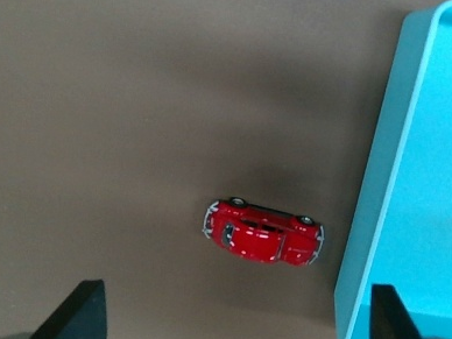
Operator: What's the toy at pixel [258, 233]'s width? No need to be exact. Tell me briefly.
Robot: Around 0.05 metres across.
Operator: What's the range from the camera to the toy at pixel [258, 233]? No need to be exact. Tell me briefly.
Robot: Roughly 0.41 metres.
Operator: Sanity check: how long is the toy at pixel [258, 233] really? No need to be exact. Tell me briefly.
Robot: 0.12 metres or so.
